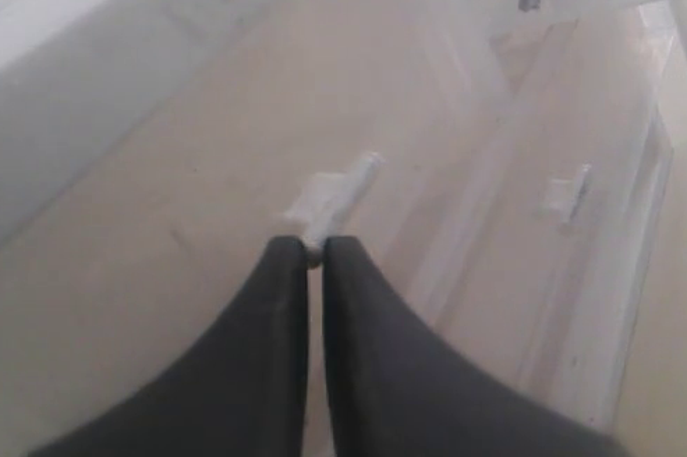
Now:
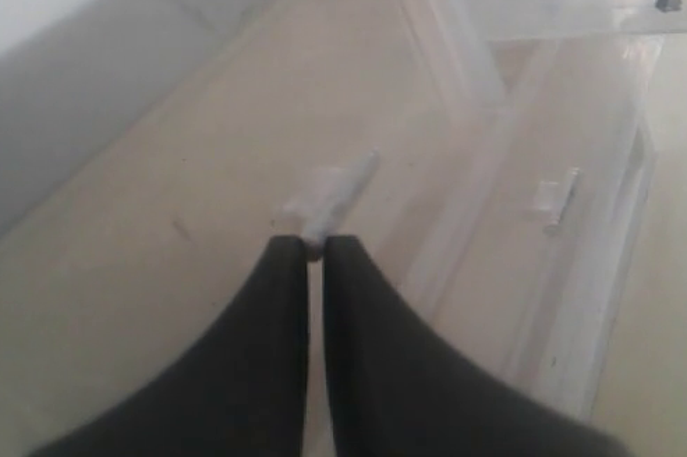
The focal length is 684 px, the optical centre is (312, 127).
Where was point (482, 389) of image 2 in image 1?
on the gripper
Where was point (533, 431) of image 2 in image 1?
on the gripper
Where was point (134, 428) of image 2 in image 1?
on the gripper
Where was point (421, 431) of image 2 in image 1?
on the gripper
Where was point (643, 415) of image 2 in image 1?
[666, 413]
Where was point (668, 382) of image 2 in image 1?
out of view
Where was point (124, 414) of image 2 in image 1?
on the gripper
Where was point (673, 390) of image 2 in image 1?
out of view
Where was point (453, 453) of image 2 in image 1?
on the gripper
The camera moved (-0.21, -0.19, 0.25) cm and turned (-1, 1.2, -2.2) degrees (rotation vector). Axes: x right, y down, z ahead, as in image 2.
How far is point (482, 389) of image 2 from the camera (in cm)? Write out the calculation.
In image 1: it moves with the camera, so can't triangulate
Estimated depth ≈ 6.7 cm
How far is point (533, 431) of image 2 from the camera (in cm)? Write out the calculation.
In image 1: it moves with the camera, so can't triangulate
Estimated depth ≈ 5.7 cm
